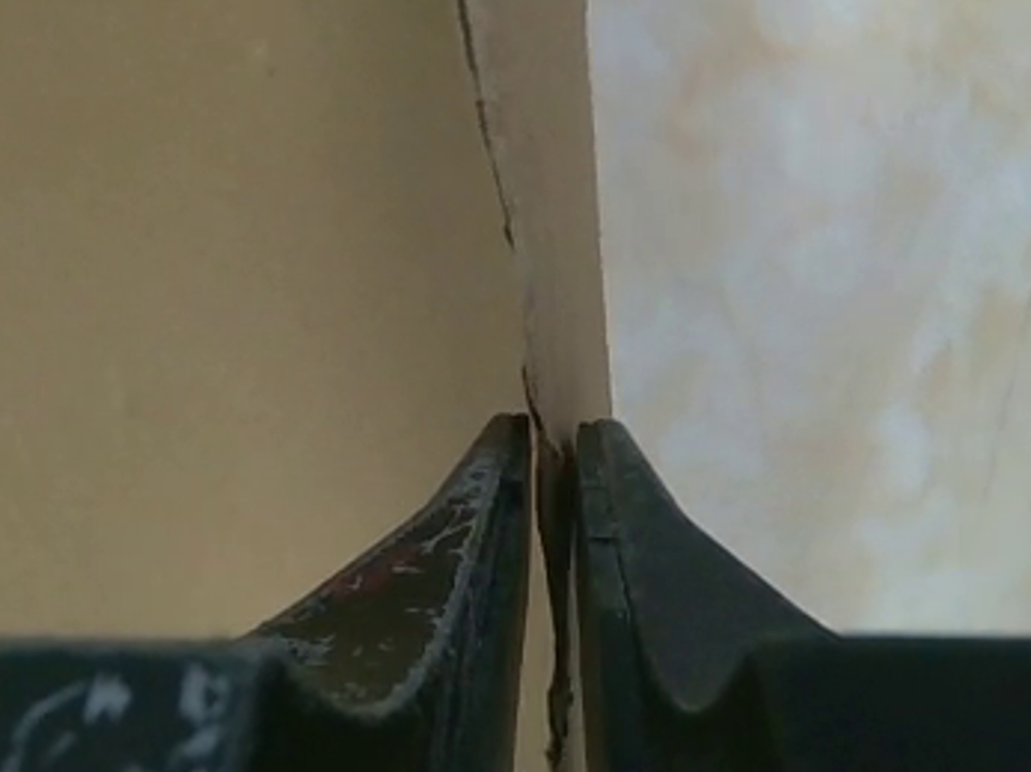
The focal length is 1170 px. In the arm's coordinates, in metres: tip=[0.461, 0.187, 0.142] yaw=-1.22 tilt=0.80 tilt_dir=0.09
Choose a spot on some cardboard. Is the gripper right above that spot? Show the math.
Cardboard: pixel (72, 271)
Going straight down, the gripper lands at: (470, 385)
Gap right in the picture ≈ -0.065 m
Gap up in the picture ≈ 0.017 m
Picture right, in the arm's axes = (cos(yaw), sin(yaw)) = (cos(-1.22), sin(-1.22)) = (0.344, -0.939)
Picture up, in the arm's axes = (-sin(yaw), cos(yaw)) = (0.939, 0.344)
Move = gap right · picture right + gap up · picture up = -0.065 · (0.344, -0.939) + 0.017 · (0.939, 0.344) = (-0.006, 0.067) m
New position = tip + move = (0.461, 0.187) + (-0.006, 0.067) = (0.455, 0.254) m
Length of the move = √((-0.006)² + 0.067²) = 0.067 m
Lined up (within 0.02 m)? 0.067 ≥ 0.02, so no
